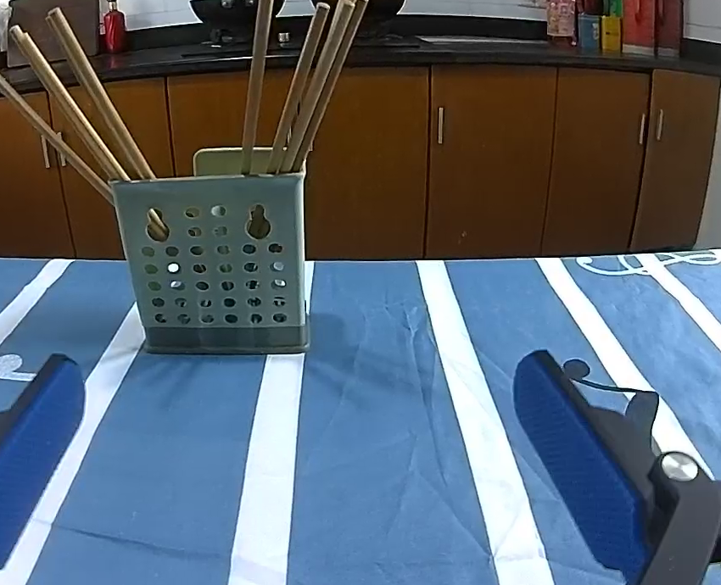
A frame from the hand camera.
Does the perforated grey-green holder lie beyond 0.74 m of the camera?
No
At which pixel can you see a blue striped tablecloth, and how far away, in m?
(x=388, y=467), 0.3 m
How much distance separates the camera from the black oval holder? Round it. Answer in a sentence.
This photo doesn't show any black oval holder.
